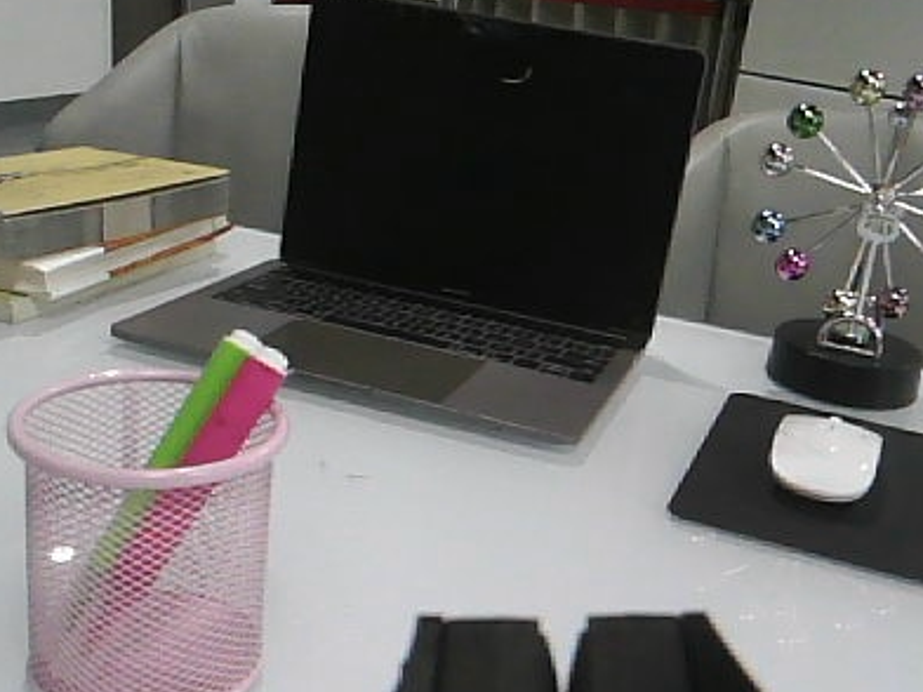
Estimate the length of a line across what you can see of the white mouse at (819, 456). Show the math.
Real size ≈ 5.5 cm
Endpoints: (774, 445), (874, 470)
Size in the image = √((874 - 774)² + (470 - 445)²) = 103 px
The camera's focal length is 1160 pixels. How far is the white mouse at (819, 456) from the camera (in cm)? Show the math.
Depth = focal length · real size / size in the image = 1160 · 5.5 / 103 = 61.9 cm
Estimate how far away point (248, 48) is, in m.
1.269
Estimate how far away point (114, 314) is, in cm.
76.8
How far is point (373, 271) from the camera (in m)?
0.881
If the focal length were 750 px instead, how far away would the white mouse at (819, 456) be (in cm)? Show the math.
Depth = focal length · real size / size in the image = 750 · 5.5 / 103 = 40.0 cm
